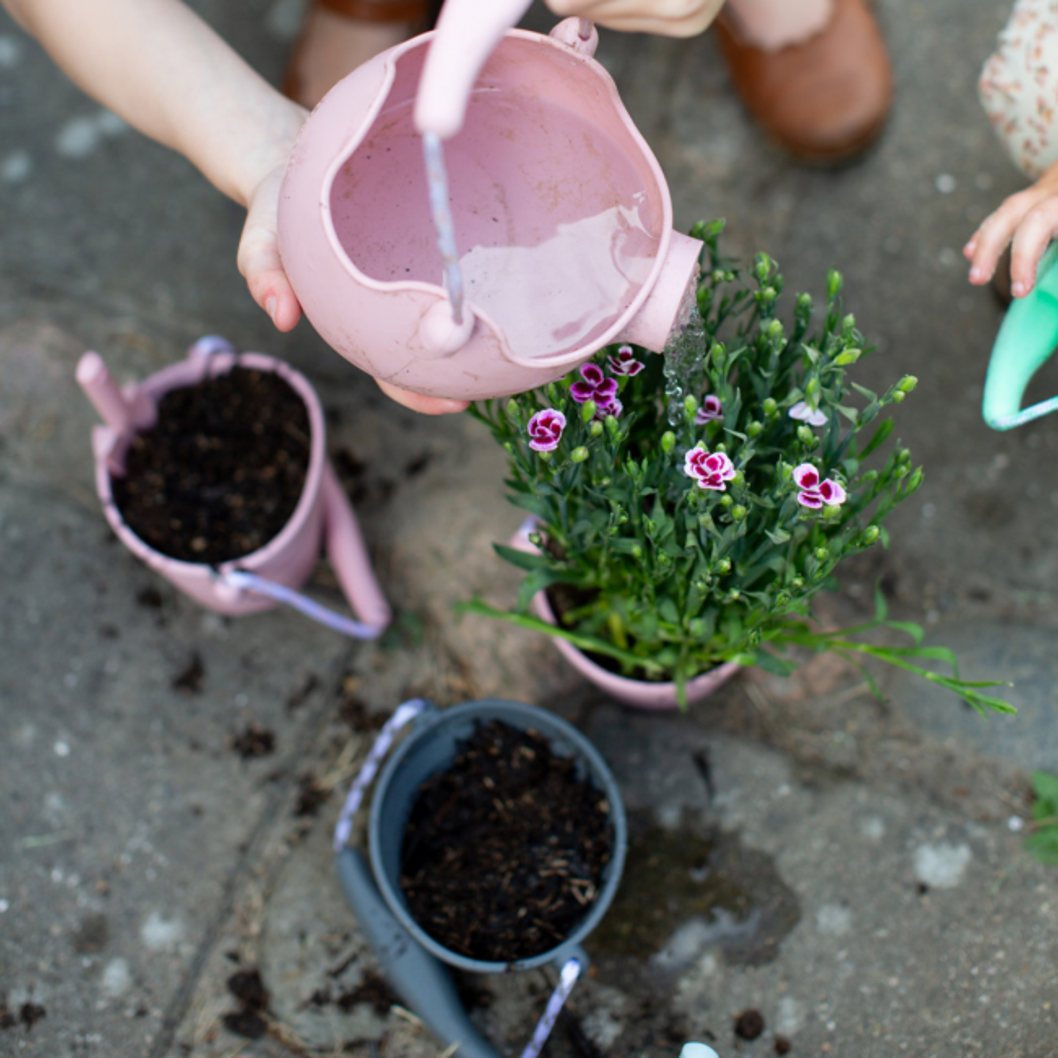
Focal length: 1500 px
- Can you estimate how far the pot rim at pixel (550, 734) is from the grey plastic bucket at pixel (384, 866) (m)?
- ~0.105 m
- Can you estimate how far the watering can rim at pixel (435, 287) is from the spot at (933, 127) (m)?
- ~0.544 m
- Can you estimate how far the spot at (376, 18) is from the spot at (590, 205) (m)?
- ~0.405 m
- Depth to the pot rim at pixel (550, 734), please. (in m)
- ~0.758 m
